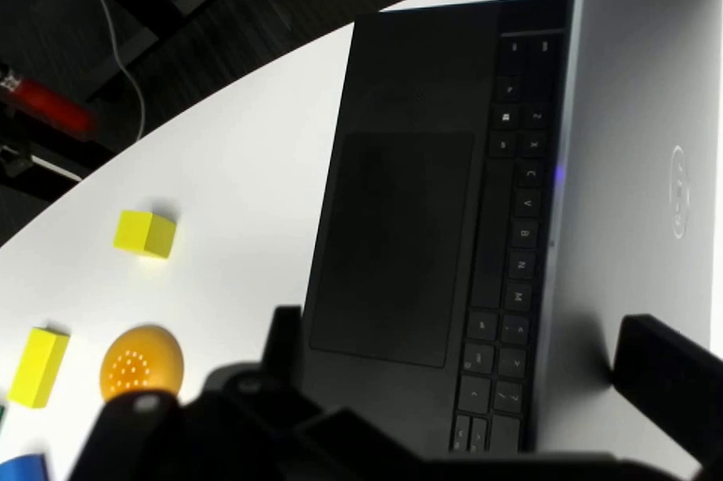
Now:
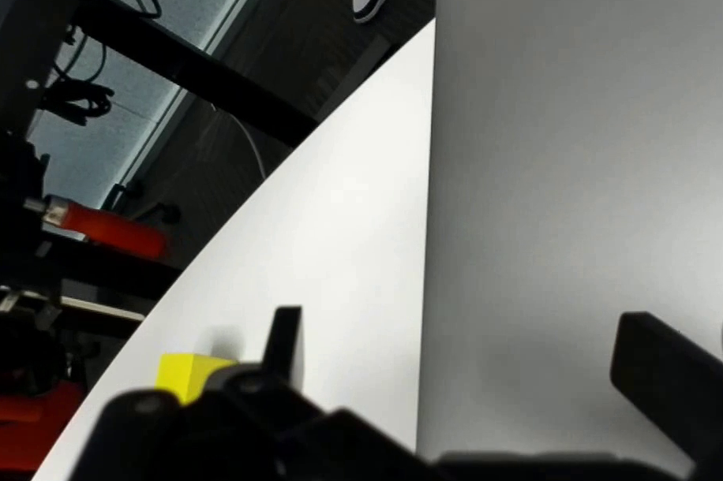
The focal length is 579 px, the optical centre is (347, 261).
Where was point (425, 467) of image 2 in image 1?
on the gripper
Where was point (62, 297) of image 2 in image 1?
[31, 155]
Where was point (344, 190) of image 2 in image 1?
[267, 126]
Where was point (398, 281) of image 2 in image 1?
[298, 191]
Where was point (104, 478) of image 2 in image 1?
on the gripper
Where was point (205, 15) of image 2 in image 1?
out of view
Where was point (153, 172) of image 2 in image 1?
out of view
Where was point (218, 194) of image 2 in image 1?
[52, 54]
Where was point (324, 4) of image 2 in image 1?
out of view
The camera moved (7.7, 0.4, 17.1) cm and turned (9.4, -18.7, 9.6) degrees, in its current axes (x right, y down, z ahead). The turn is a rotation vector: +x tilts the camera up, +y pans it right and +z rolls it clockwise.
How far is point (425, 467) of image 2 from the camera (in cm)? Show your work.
In image 1: it moves with the camera, so can't triangulate
Depth by eye ≈ 8.5 cm
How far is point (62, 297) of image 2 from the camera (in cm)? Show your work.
In image 1: (31, 155)
Lens distortion: small
With the camera's turn undone = (31, 155) rotated by (-9.4, 18.7, -9.6) degrees = (243, 291)
Disparity in x = 243 - 62 = 181 px
Pixels from centre = 243 - 347 = -104 px
Depth = (focal length · move right - pixels from centre · move ahead) / disparity = (579 · 7.7 - (-104) · 17.1) / 181 = (4458.3 - (-1778.4)) / 181 = 6236.7 / 181 = 34.5 cm
